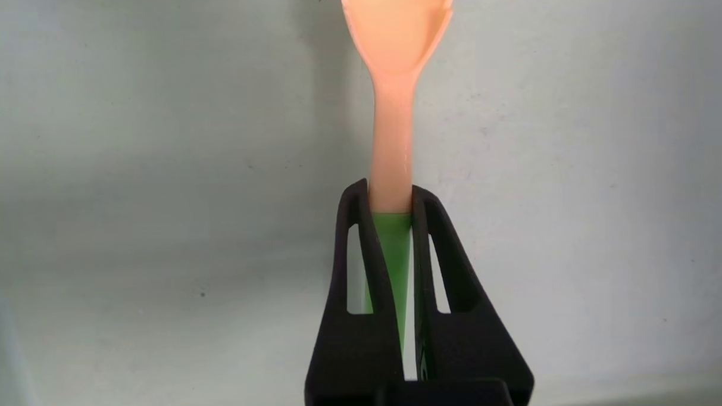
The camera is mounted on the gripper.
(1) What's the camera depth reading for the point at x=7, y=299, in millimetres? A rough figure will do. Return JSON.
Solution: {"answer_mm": 158}
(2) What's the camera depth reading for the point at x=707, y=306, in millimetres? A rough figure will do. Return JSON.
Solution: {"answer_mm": 175}
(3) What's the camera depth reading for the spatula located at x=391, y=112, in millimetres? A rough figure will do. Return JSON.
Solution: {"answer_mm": 117}
